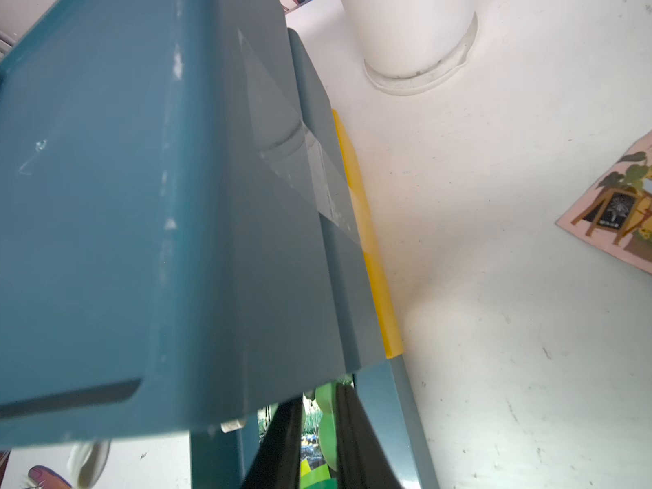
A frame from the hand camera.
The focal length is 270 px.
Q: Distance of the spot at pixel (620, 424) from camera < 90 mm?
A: No.
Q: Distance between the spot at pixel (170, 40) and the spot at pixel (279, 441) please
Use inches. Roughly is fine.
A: 4 in.
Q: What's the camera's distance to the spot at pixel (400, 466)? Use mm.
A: 208 mm.
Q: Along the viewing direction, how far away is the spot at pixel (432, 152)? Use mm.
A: 282 mm.
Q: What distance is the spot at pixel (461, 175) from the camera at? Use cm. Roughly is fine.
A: 27 cm.
